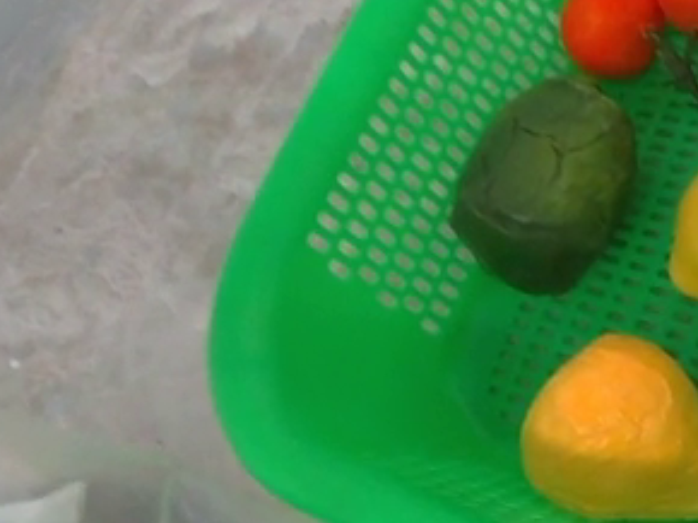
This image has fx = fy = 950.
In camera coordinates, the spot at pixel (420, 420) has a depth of 32.1 cm.
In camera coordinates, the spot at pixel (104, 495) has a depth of 42.2 cm.
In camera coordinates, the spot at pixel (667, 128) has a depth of 33.7 cm.
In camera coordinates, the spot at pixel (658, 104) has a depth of 34.3 cm.
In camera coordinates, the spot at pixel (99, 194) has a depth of 51.5 cm.
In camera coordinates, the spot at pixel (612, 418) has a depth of 25.4 cm.
